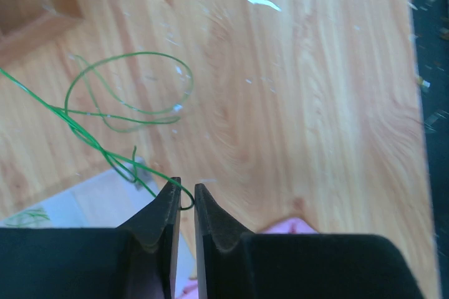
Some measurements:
Suppose a sheet of paper hides the photo's left half. Would most of the pink cloth seen at (x=294, y=225) be hidden? -> no
Pulling the pink cloth seen at (x=294, y=225) to centre it in the picture: is the leading edge its left or right side? -> left
Suppose the image is cut in two down the middle and only the left piece is saved. Is the part of the wooden box seen at (x=5, y=26) in the saved piece? -> yes
